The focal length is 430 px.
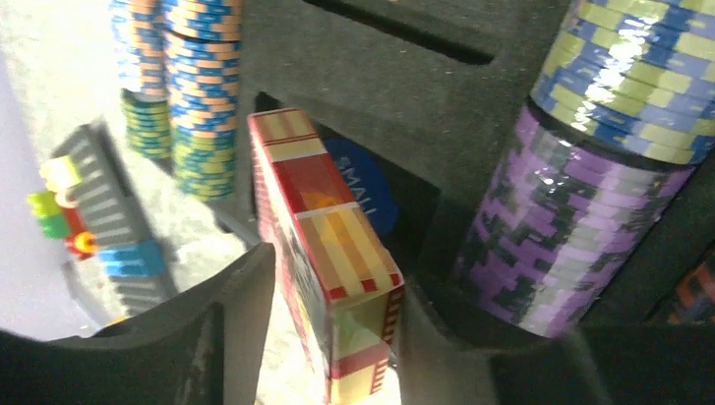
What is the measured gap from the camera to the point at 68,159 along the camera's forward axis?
0.450 meters

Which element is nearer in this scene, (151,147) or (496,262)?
(496,262)

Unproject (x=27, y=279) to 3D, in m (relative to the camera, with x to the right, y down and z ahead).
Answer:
(-0.570, 0.133, 0.715)

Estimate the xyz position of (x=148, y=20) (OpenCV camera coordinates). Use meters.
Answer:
(-0.098, -0.085, 0.194)

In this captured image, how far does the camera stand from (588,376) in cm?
3.3

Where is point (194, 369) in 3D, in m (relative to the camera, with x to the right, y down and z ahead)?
(-0.028, 0.029, 0.073)

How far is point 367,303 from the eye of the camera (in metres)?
0.105

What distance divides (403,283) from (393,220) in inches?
2.57

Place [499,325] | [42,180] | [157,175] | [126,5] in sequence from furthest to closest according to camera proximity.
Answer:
[42,180]
[157,175]
[126,5]
[499,325]

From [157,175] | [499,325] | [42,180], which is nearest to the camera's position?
[499,325]

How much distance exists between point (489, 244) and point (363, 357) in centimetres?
4.7

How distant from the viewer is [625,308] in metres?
0.116

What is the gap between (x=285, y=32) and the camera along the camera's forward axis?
15.5cm

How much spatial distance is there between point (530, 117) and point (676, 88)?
0.029 metres

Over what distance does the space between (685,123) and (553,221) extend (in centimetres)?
3.2

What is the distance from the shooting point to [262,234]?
19.2 centimetres

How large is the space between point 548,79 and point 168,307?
0.097 metres

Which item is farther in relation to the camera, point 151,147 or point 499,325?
point 151,147

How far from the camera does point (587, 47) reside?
0.087m

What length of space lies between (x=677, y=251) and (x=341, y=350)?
0.086m

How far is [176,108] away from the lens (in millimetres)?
189

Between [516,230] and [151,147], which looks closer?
[516,230]

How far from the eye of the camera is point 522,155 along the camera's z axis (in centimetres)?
10.5
